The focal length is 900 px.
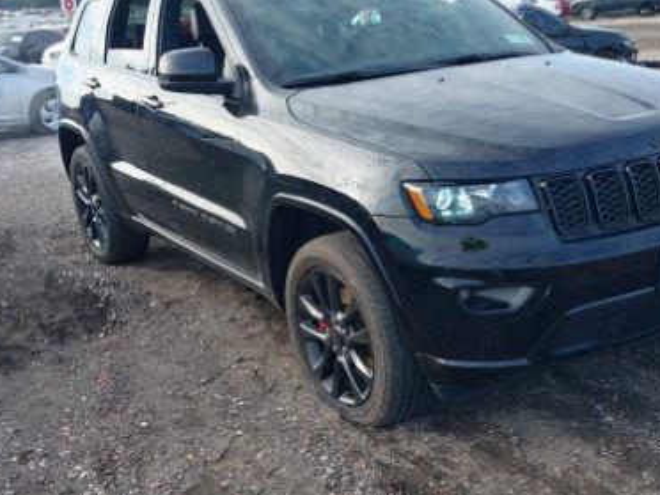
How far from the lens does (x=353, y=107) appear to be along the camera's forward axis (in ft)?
12.0

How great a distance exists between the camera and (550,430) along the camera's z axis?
12.0 feet

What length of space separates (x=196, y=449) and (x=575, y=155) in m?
1.96

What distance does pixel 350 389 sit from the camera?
3.89 m

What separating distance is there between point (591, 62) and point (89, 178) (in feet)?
11.4

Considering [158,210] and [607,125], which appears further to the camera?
[158,210]

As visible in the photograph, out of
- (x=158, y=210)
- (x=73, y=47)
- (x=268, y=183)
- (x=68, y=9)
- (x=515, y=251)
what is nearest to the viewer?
(x=515, y=251)

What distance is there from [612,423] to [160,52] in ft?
9.85

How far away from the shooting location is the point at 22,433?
13.3ft

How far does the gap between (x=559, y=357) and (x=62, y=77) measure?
4.28 m

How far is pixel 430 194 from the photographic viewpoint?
3.15 meters

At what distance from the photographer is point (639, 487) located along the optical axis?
3199 millimetres

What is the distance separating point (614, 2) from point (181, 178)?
121 ft

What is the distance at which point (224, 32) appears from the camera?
429cm

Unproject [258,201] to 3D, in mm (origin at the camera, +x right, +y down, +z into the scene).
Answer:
(-314, -202, 3988)

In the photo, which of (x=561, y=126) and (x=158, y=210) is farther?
(x=158, y=210)

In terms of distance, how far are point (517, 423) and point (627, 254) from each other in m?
1.00

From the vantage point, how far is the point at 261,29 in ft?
13.9

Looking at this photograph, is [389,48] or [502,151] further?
[389,48]

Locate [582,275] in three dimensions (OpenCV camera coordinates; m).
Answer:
(0.88, 0.10, 3.07)

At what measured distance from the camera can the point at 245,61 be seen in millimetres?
4115

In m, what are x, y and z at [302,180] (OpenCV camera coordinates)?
(-0.11, -0.27, 3.63)

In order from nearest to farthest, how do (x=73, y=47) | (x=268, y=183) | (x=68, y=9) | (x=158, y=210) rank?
(x=268, y=183) → (x=158, y=210) → (x=73, y=47) → (x=68, y=9)
